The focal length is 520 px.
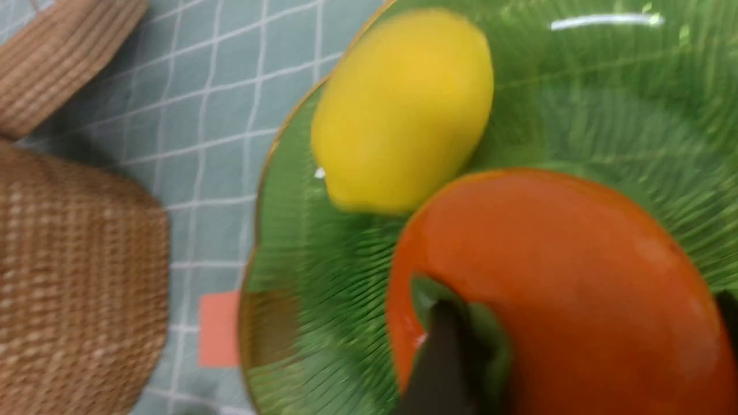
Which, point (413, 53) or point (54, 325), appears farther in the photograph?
point (54, 325)

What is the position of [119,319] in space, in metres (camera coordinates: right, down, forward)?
(-0.153, 0.060, 0.308)

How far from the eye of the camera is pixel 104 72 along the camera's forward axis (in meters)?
0.447

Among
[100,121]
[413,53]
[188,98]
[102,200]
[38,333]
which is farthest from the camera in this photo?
[100,121]

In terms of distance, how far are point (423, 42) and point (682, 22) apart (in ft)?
0.282

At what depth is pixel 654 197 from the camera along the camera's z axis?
0.622 ft

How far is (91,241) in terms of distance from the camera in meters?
0.303

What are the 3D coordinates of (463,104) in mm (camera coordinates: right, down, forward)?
(29, -39, 179)

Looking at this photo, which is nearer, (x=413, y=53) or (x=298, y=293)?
(x=413, y=53)

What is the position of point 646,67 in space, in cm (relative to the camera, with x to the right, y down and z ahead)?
(9.7, -5.5, 19.1)

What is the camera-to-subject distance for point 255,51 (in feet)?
1.113

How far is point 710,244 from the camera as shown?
0.580ft

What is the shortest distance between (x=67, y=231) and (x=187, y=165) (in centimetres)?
8.8

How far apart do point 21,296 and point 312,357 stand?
153mm

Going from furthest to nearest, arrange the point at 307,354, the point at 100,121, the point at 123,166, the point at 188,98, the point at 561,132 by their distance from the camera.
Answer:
1. the point at 100,121
2. the point at 123,166
3. the point at 188,98
4. the point at 307,354
5. the point at 561,132

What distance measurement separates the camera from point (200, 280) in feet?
1.066

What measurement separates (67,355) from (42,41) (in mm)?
190

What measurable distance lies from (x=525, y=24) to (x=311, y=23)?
153mm

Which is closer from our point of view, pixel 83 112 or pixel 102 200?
pixel 102 200

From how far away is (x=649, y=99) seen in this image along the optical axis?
0.633ft

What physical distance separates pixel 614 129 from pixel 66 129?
45.3cm

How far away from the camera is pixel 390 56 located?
0.604 ft

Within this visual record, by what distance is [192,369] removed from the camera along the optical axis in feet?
1.025
